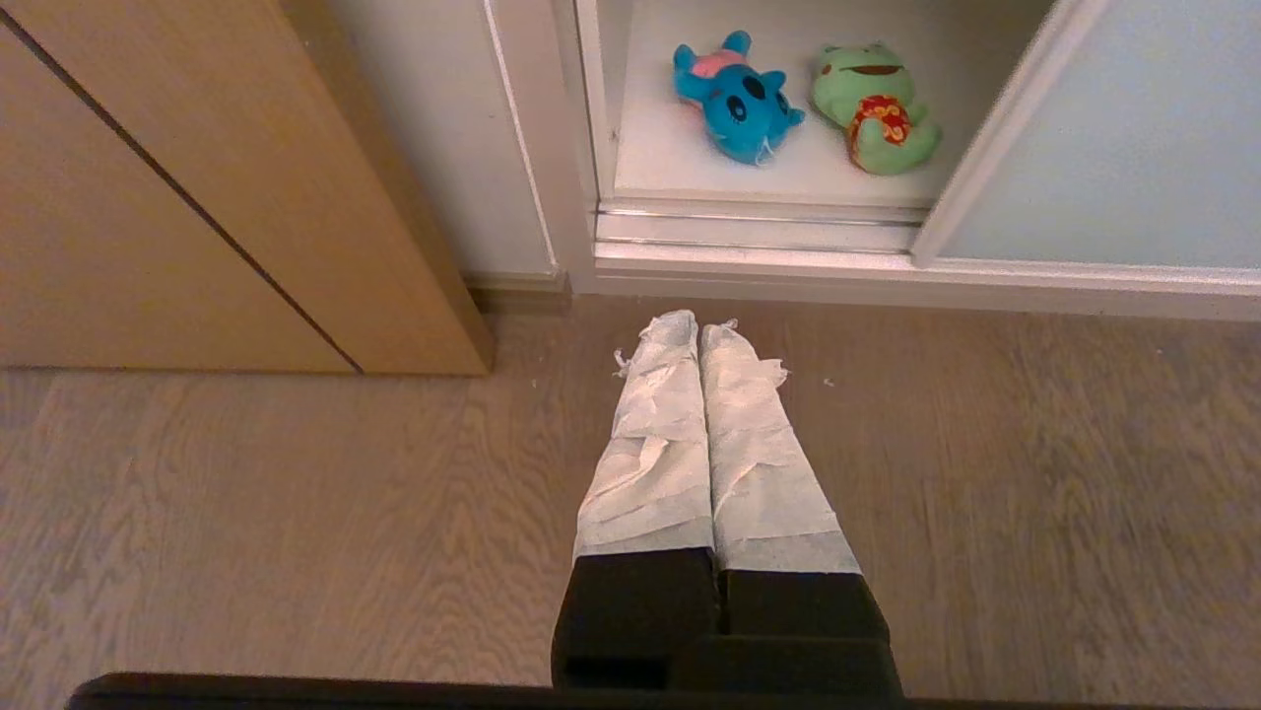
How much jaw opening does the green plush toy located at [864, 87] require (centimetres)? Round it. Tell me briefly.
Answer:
roughly 11 centimetres
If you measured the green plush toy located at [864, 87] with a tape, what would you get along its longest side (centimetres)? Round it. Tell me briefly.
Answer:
close to 18 centimetres
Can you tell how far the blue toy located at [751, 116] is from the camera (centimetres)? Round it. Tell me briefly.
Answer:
About 77 centimetres from the camera.
